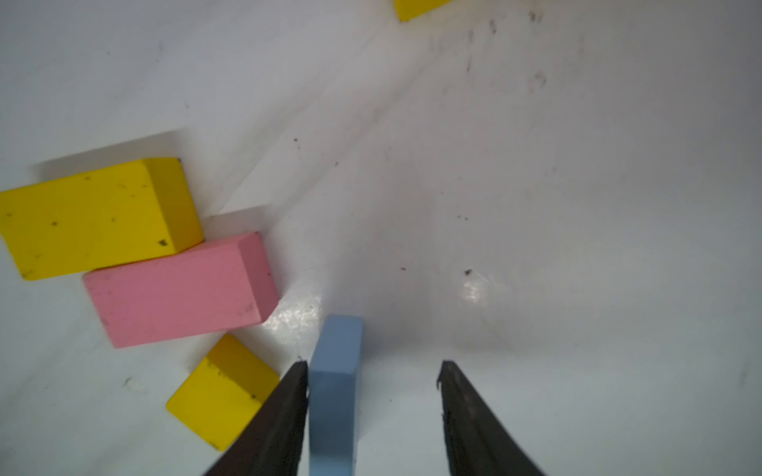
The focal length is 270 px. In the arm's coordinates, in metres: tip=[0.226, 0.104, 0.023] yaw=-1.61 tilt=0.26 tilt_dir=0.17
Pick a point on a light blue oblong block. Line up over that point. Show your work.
Light blue oblong block: pixel (334, 365)
Going straight down, the gripper lands at: (375, 349)
Error right in the picture ~ -0.012 m
Error up in the picture ~ 0.013 m (as if seen from straight overhead; perspective puts the point's pixel below the landing spot)
Picture right, in the arm's axes = (cos(yaw), sin(yaw)) = (cos(-1.61), sin(-1.61)) = (-0.039, -0.999)
Picture up, in the arm's axes = (-sin(yaw), cos(yaw)) = (0.999, -0.039)
Move = error right * picture right + error up * picture up = -0.012 * (-0.039, -0.999) + 0.013 * (0.999, -0.039) = (0.013, 0.011) m
New position = tip + move = (0.226, 0.104) + (0.013, 0.011) = (0.239, 0.115) m
Length of the move = sqrt(0.013**2 + 0.011**2) = 0.017 m
Lined up before the move (within 0.02 m)? 0.017 < 0.02, so yes
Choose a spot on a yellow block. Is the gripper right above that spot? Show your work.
Yellow block: pixel (115, 215)
Going straight down, the gripper lands at: (375, 349)
Error right in the picture ~ -0.085 m
Error up in the picture ~ 0.054 m
Picture right, in the arm's axes = (cos(yaw), sin(yaw)) = (cos(-1.61), sin(-1.61)) = (-0.039, -0.999)
Picture up, in the arm's axes = (-sin(yaw), cos(yaw)) = (0.999, -0.039)
Move = error right * picture right + error up * picture up = -0.085 * (-0.039, -0.999) + 0.054 * (0.999, -0.039) = (0.057, 0.083) m
New position = tip + move = (0.226, 0.104) + (0.057, 0.083) = (0.283, 0.187) m
Length of the move = sqrt(0.057**2 + 0.083**2) = 0.101 m
Lined up (within 0.02 m)? 0.101 >= 0.02, so no
